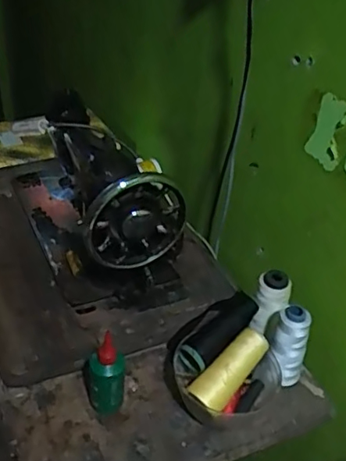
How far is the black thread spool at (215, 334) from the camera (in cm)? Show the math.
Edges: (182, 370), (253, 299)
True size ≈ 12.2 cm
Size in the image = √((253 − 182)² + (370 − 299)²) = 100 px
Focal length ≈ 540 px
Distance = focal length × true size / size in the image = 540 × 12.2 / 100 = 65.9 cm
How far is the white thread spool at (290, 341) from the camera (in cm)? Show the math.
Edges: (297, 305), (281, 385)
True size ≈ 9.9 cm
Size in the image = √((297 − 281)² + (385 − 305)²) = 82 px
Distance = focal length × true size / size in the image = 540 × 9.9 / 82 = 65.2 cm
